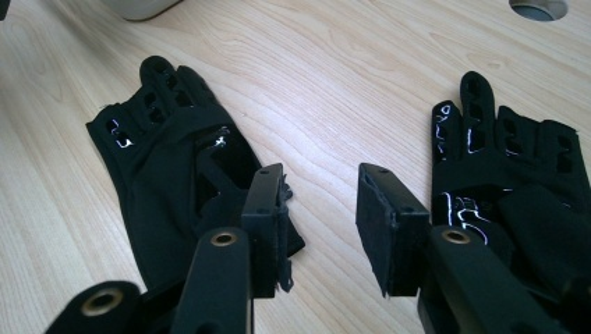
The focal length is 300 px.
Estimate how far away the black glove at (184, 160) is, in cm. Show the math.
Real size ~ 9.5 cm
Edges: (116, 186), (244, 139)
Apparent size = sqrt((244 - 116)**2 + (186 - 139)**2) = 136 px
Distance = focal length * real size / apparent size = 300 * 9.5 / 136 = 21.0 cm
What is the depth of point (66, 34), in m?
0.315
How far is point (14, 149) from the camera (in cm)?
24.7
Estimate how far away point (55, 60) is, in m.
0.297
